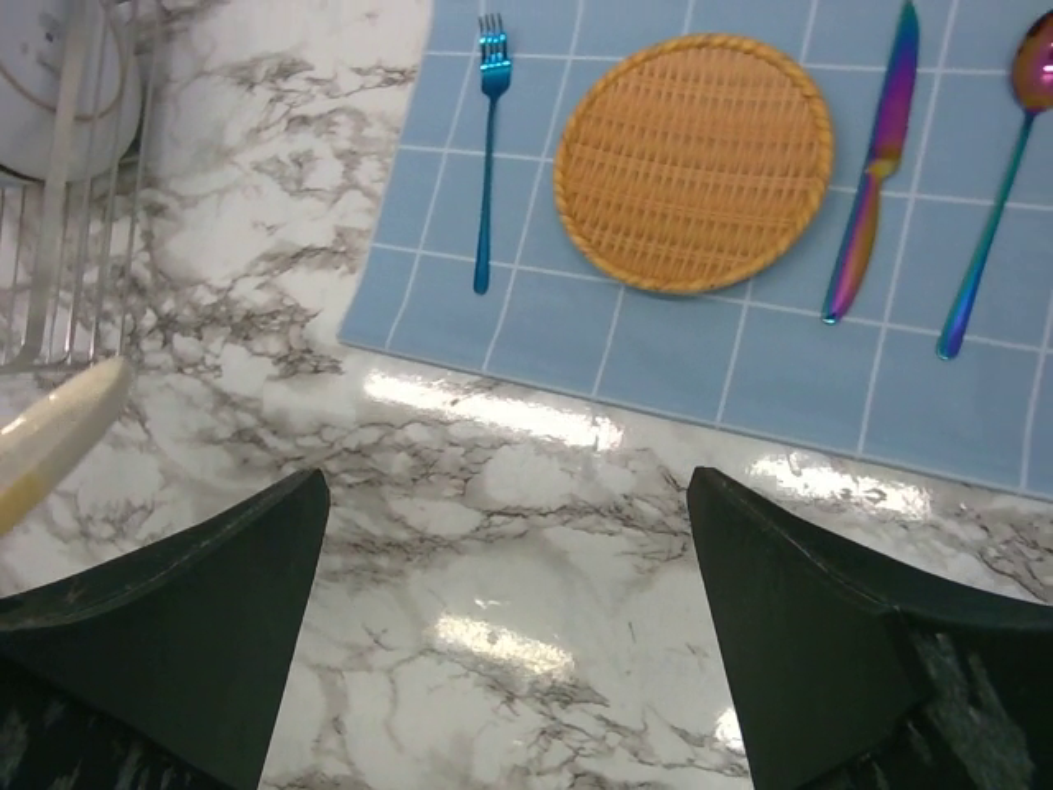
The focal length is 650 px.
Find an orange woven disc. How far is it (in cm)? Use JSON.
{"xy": [696, 155], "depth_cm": 43.1}
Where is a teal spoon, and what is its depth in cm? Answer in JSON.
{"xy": [1029, 97], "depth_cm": 37.2}
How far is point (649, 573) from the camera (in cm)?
41.4
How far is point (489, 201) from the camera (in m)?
0.486
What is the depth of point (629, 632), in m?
0.413
